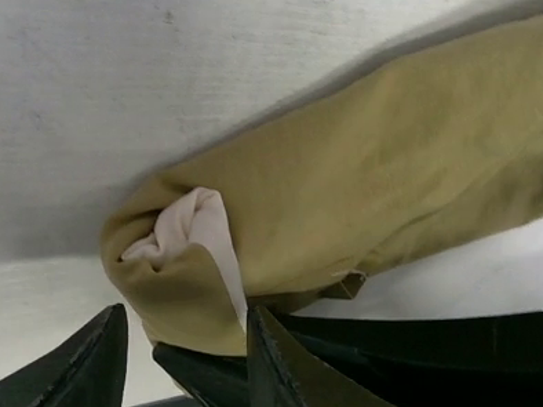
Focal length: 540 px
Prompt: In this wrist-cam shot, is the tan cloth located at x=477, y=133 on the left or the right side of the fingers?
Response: right

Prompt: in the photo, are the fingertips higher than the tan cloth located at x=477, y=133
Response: no

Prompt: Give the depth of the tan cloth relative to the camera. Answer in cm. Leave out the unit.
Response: 16.2

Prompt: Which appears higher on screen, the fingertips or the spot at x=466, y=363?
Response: the fingertips

